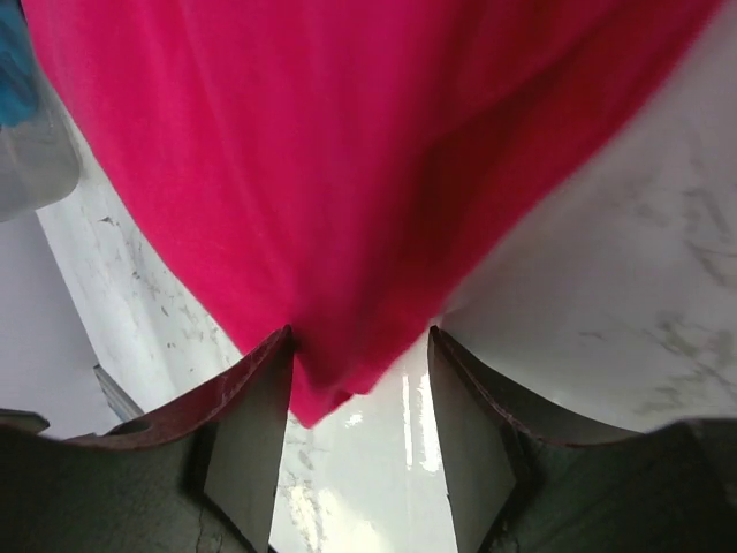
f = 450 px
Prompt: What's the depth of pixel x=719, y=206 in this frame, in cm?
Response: 8.6 centimetres

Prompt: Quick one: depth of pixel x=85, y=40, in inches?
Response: 6.4 inches

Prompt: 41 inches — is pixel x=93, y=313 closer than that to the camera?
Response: yes

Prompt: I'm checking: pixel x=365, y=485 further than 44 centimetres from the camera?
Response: no

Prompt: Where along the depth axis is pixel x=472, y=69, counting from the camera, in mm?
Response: 82 millimetres

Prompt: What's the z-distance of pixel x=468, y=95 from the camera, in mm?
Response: 86 millimetres

